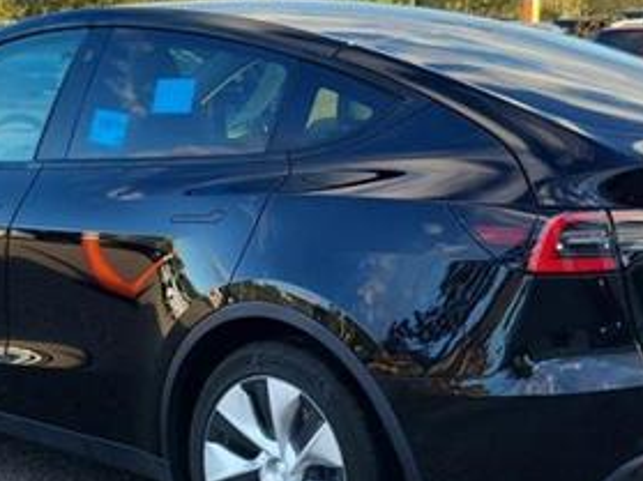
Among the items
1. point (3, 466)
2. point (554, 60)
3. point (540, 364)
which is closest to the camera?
point (540, 364)

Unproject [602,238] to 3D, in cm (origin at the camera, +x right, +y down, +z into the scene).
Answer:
(64, 0, 332)

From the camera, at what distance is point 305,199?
3663 mm

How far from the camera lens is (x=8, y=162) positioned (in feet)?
14.8

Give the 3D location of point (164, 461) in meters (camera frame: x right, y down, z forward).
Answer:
(-0.45, 0.64, 4.05)

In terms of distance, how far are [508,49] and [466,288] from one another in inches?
44.7

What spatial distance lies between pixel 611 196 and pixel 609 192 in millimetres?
12

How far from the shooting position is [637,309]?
3.36 m

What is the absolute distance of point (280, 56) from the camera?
394 centimetres

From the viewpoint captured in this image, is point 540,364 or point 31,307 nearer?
point 540,364

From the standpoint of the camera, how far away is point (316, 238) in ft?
11.8

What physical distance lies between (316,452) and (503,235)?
2.56 feet

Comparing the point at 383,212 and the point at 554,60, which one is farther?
the point at 554,60

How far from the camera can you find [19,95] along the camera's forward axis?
15.2 feet

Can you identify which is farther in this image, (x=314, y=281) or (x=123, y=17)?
(x=123, y=17)

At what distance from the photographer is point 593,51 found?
4535mm

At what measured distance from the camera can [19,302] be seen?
4361mm

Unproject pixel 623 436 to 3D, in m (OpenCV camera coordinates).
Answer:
(0.70, 0.46, 3.33)

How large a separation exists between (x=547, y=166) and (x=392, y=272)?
44 cm

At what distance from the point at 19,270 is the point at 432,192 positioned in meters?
1.52

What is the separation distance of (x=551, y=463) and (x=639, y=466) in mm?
204

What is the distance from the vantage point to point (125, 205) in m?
4.05

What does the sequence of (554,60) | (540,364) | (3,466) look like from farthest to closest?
(3,466) > (554,60) > (540,364)
